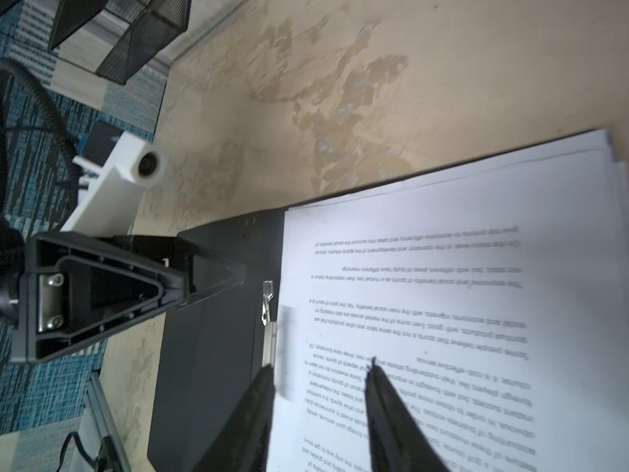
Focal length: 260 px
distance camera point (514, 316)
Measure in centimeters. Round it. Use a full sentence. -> Point (514, 316) has a depth from the camera of 14 cm.
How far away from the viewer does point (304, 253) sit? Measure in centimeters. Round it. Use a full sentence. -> The camera is separated from point (304, 253) by 24 cm.
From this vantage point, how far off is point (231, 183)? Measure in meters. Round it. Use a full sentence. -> Point (231, 183) is at a depth of 0.35 m.
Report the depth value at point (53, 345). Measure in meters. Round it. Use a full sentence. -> From the viewpoint of this photo, point (53, 345) is 0.15 m away.
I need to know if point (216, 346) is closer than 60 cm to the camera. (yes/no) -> Yes.
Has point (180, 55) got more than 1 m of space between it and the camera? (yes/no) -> No.
